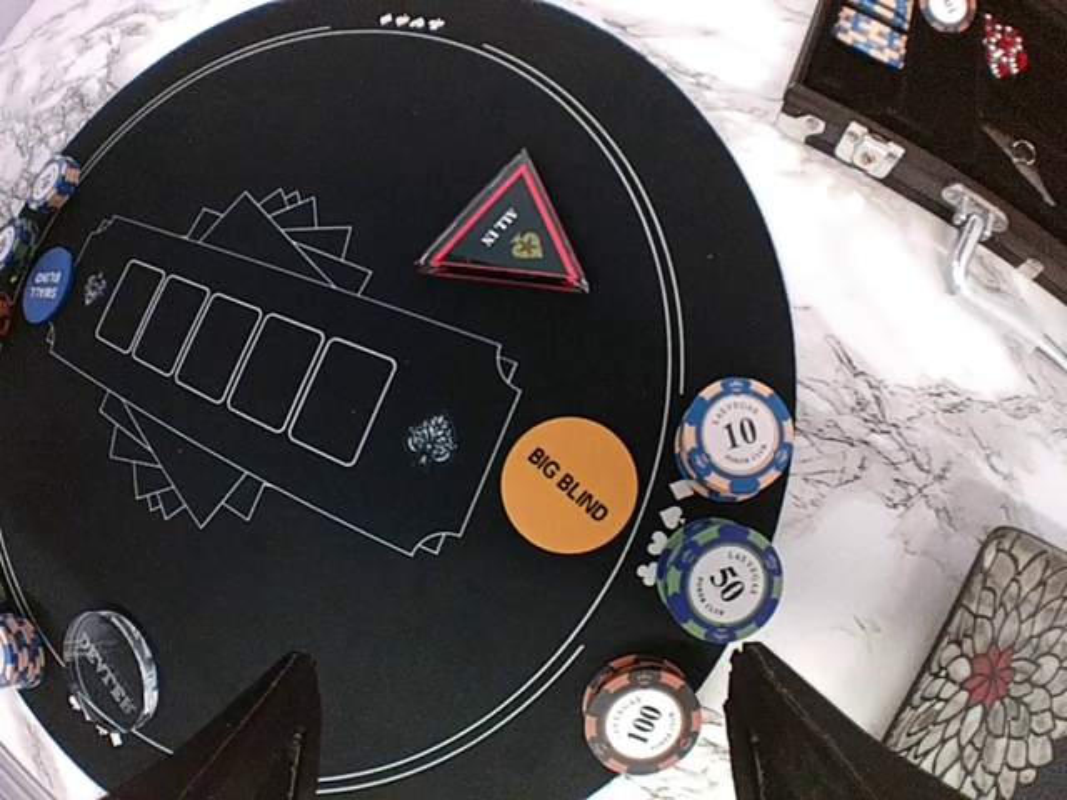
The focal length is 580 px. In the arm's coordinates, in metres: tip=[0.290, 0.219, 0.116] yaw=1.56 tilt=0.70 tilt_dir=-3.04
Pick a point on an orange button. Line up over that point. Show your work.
Orange button: pixel (569, 482)
Where the gripper would land: (552, 609)
Offset right in the image ≈ 0.007 m
Offset up in the image ≈ 0.046 m
Image right, in the arm's axes = (cos(yaw), sin(yaw)) = (cos(1.56), sin(1.56)) = (0.011, 1.000)
Image up, in the arm's axes = (-sin(yaw), cos(yaw)) = (-1.000, 0.011)
Move = offset right × image right + offset up × image up = 0.007 × (0.011, 1.000) + 0.046 × (-1.000, 0.011) = (-0.046, 0.008) m
Target = tip + move = (0.290, 0.219) + (-0.046, 0.008) = (0.244, 0.227) m
Length of the move = √((-0.046)² + 0.008²) = 0.047 m
Already lined up (within 0.02 m)? 0.047 ≥ 0.02, so no
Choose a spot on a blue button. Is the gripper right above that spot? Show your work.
Blue button: pixel (50, 282)
Where the gripper would land: (552, 609)
Offset right in the image ≈ -0.289 m
Offset up in the image ≈ 0.158 m
Image right, in the arm's axes = (cos(yaw), sin(yaw)) = (cos(1.56), sin(1.56)) = (0.011, 1.000)
Image up, in the arm's axes = (-sin(yaw), cos(yaw)) = (-1.000, 0.011)
Move = offset right × image right + offset up × image up = -0.289 × (0.011, 1.000) + 0.158 × (-1.000, 0.011) = (-0.161, -0.287) m
Target = tip + move = (0.290, 0.219) + (-0.161, -0.287) = (0.129, -0.068) m
Length of the move = √((-0.161)² + (-0.287)²) = 0.329 m
Lined up (within 0.02 m)? 0.329 ≥ 0.02, so no
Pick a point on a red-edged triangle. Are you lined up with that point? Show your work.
Red-edged triangle: pixel (509, 237)
Where the gripper would land: (552, 609)
Offset right in the image ≈ -0.014 m
Offset up in the image ≈ 0.143 m
Image right, in the arm's axes = (cos(yaw), sin(yaw)) = (cos(1.56), sin(1.56)) = (0.011, 1.000)
Image up, in the arm's axes = (-sin(yaw), cos(yaw)) = (-1.000, 0.011)
Move = offset right × image right + offset up × image up = -0.014 × (0.011, 1.000) + 0.143 × (-1.000, 0.011) = (-0.143, -0.012) m
Target = tip + move = (0.290, 0.219) + (-0.143, -0.012) = (0.147, 0.207) m
Length of the move = √((-0.143)² + (-0.012)²) = 0.144 m
Lined up (within 0.02 m)? 0.144 ≥ 0.02, so no
